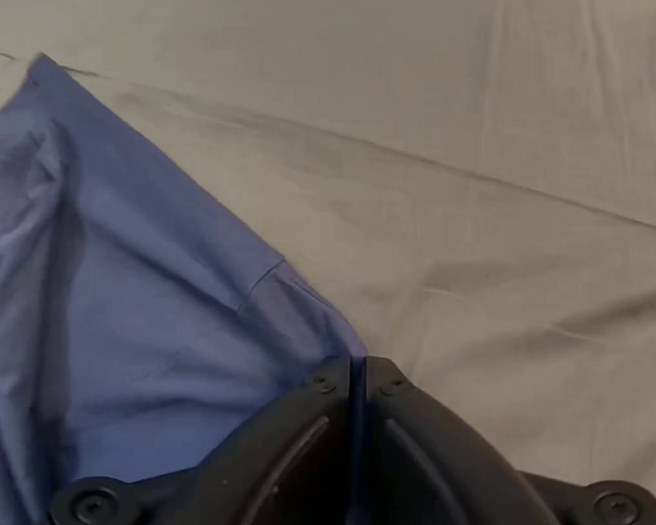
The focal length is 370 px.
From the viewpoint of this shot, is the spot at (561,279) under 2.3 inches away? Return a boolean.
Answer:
False
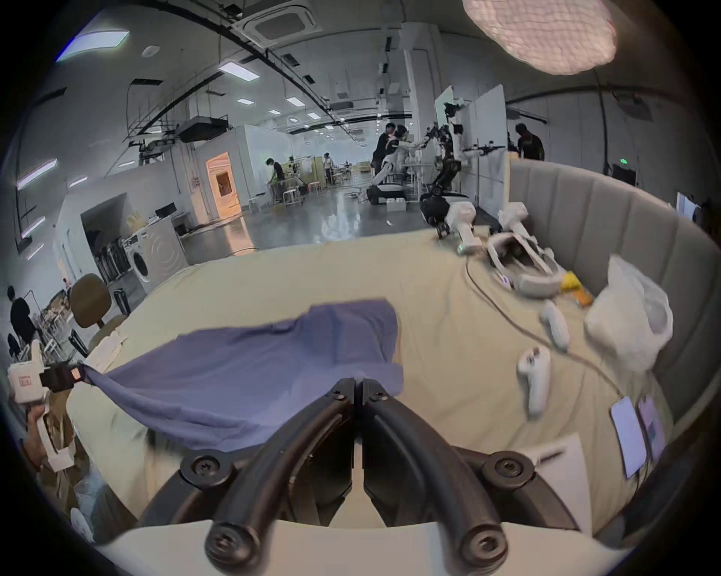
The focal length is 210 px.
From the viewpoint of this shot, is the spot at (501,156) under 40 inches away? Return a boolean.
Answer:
False
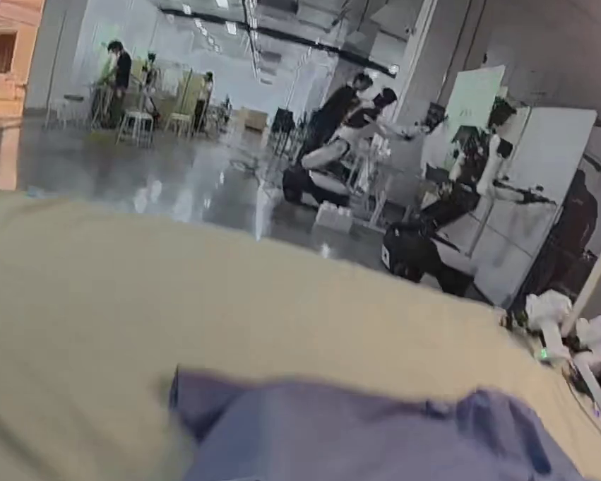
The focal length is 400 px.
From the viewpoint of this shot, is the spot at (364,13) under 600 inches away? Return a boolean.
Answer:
True
